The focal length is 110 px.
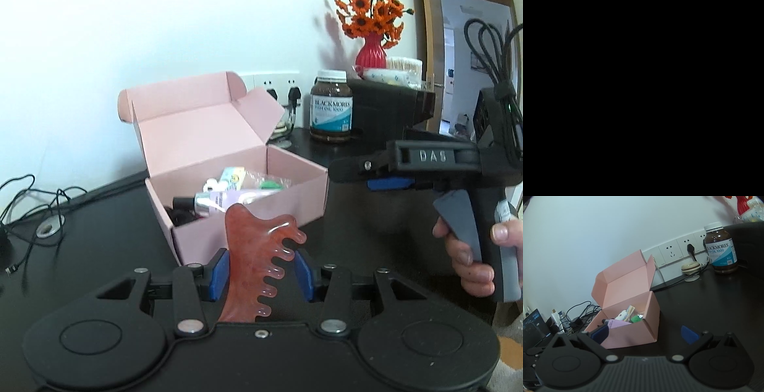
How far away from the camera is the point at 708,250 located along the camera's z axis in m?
0.289

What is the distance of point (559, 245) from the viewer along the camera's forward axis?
0.463 metres

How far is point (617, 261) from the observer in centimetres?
48.0

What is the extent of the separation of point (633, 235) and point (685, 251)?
9.28 inches

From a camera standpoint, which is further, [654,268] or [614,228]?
[614,228]

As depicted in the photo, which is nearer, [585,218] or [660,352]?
[660,352]

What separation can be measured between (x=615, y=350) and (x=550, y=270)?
710 mm

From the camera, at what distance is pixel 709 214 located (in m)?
0.336

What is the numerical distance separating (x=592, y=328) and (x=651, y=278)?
201 millimetres

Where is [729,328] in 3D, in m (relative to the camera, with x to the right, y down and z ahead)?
(0.136, 0.047, 0.136)

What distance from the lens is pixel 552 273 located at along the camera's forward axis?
0.536 metres

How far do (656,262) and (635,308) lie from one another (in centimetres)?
25.3

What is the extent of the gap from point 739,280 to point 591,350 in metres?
0.338

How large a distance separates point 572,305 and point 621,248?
1.559 feet

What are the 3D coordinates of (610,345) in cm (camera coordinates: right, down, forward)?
(-7.5, 10.3, 22.2)

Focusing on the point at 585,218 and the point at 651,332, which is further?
the point at 585,218

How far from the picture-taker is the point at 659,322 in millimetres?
243

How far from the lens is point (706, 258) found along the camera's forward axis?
0.423m

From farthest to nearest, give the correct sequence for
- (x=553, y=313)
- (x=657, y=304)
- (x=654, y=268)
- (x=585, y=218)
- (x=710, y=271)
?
(x=553, y=313) → (x=585, y=218) → (x=710, y=271) → (x=657, y=304) → (x=654, y=268)

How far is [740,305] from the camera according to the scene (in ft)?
0.516

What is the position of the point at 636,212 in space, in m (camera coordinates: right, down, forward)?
(-0.034, -0.380, 0.382)

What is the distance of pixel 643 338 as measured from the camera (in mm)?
191

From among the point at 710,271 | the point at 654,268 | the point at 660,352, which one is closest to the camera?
the point at 660,352
